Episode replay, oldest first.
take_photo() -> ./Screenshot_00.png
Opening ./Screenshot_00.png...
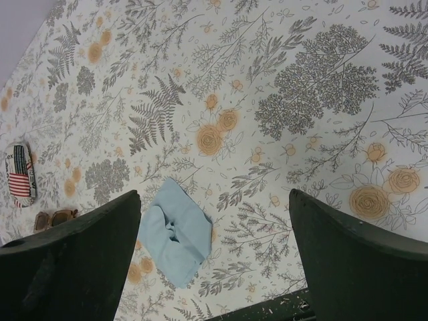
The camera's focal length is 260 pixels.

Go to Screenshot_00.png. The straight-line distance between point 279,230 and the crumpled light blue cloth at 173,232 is 173 mm.
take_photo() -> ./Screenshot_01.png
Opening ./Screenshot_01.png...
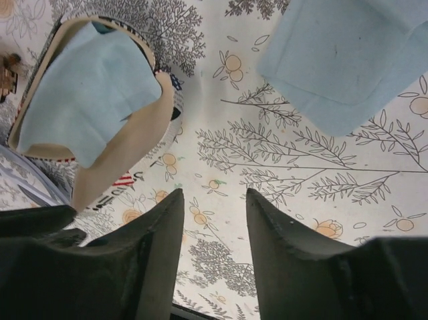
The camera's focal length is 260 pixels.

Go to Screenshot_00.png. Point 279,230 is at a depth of 341 mm.
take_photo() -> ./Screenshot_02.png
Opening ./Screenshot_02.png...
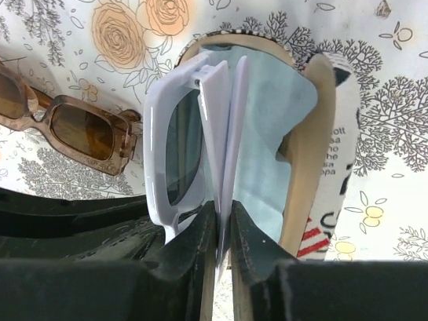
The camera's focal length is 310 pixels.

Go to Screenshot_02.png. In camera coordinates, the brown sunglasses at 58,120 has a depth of 219 mm.
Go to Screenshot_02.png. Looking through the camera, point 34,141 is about 289 mm away.
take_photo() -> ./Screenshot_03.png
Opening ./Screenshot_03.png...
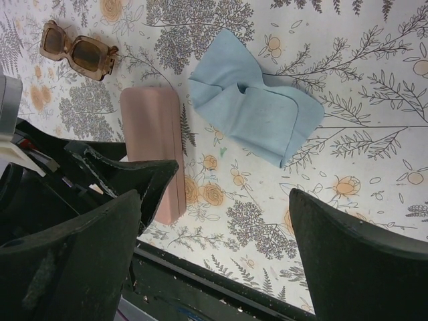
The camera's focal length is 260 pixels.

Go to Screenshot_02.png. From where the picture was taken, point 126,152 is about 213 mm away.
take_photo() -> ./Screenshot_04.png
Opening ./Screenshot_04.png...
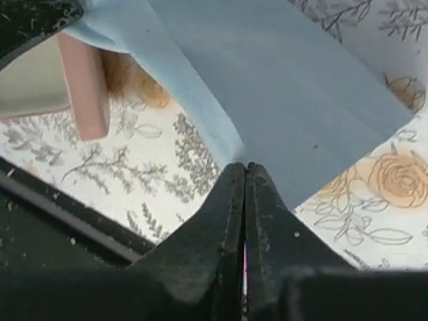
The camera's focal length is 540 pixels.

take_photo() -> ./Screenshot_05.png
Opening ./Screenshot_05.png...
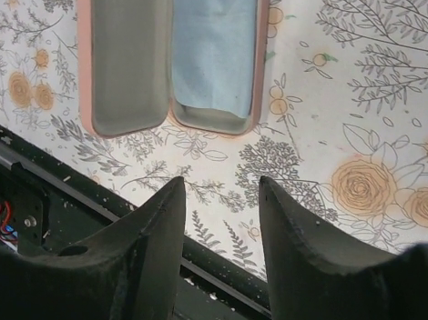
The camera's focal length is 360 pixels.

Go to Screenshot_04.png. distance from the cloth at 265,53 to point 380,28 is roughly 52 mm
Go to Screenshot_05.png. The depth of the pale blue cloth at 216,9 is 244 mm.
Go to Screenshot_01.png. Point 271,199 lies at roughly 196 mm from the camera.
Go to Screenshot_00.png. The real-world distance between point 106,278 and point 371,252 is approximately 94 mm.
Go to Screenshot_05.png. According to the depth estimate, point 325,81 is 226 mm from the camera.
